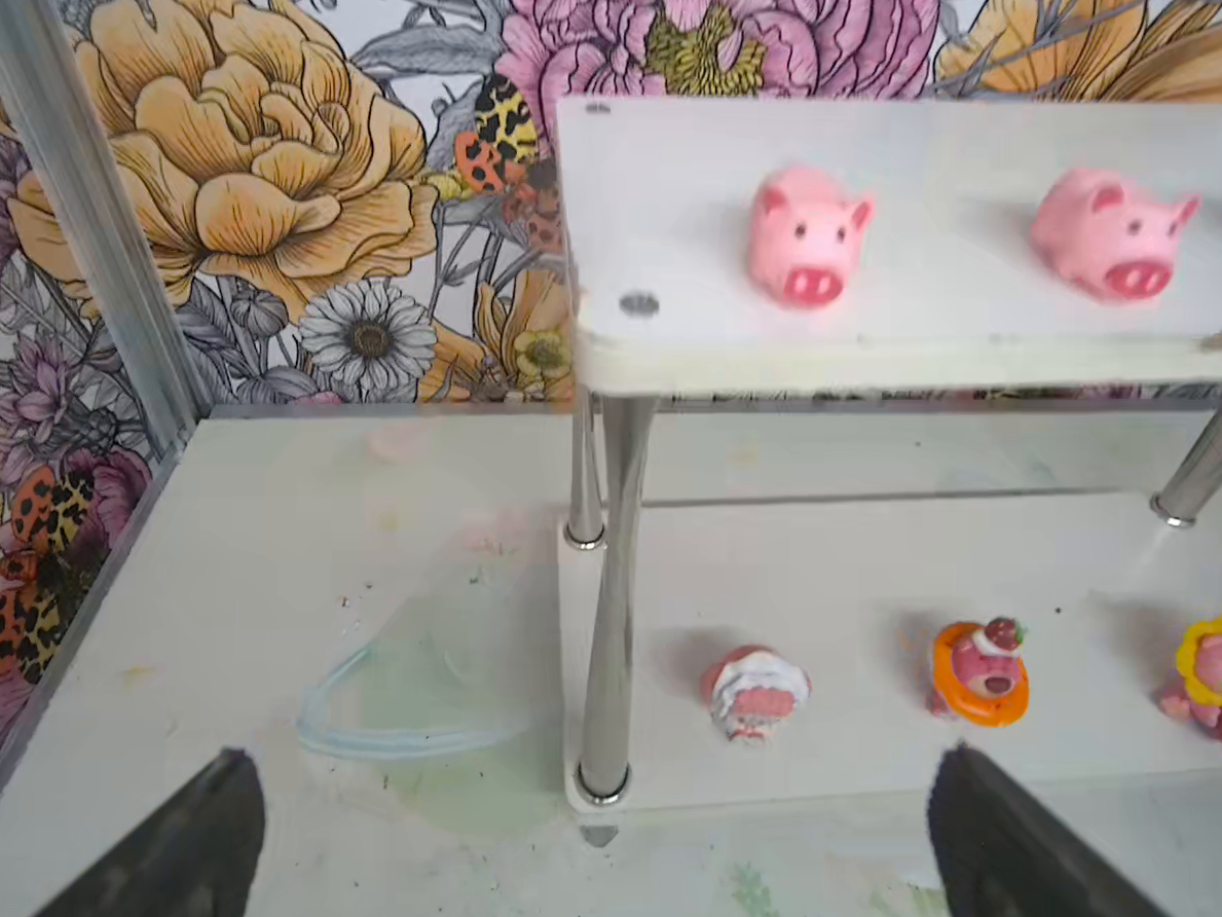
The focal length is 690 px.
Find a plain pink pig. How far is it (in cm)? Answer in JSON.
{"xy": [808, 228], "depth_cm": 19.0}
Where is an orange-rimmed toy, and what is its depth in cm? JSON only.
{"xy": [987, 669], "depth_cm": 38.2}
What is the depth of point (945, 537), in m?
0.513
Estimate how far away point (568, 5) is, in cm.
51.2
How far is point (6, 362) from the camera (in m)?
0.490
